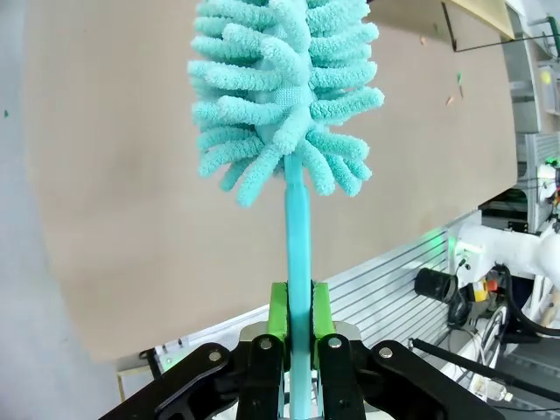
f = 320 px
The distance from the camera to pixel [298, 32] comes out to 4 in.
From the viewpoint of this photo, the fluffy teal duster at [284, 87] is 4 in away.
From the viewpoint of this photo, pixel [507, 88] is 31 in away.
Relative to the camera, pixel [82, 12] sits at a depth of 10 in.
